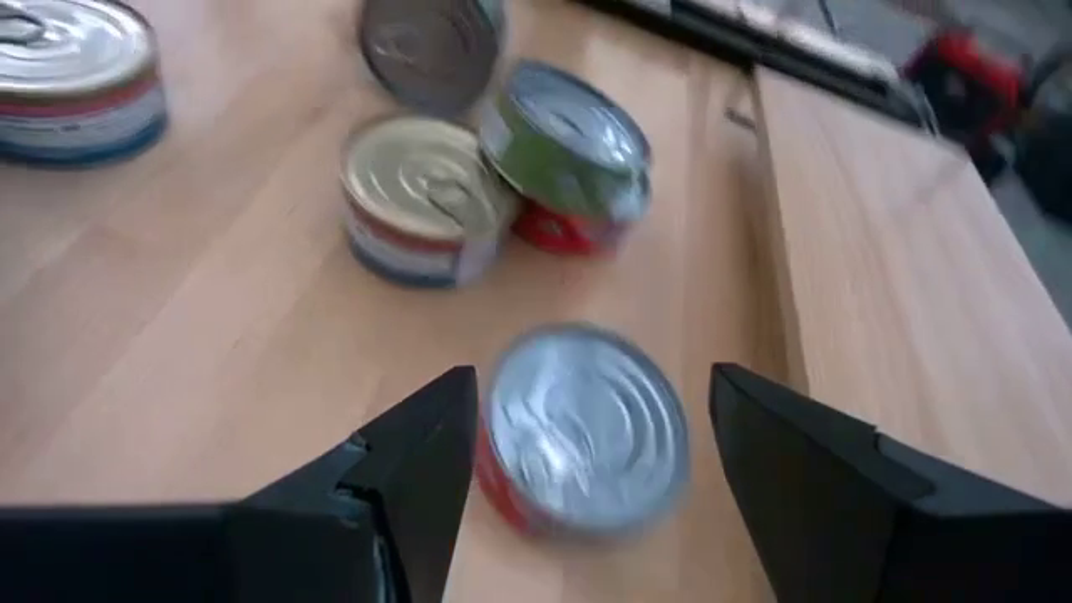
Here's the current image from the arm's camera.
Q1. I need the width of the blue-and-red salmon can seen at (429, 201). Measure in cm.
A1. 8 cm or so.

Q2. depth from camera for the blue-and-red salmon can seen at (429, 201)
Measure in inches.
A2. Roughly 10 in.

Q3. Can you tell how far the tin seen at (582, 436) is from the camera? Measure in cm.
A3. The camera is 21 cm from the tin seen at (582, 436).

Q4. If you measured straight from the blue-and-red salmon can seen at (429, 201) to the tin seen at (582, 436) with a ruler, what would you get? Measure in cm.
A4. Somewhere around 12 cm.

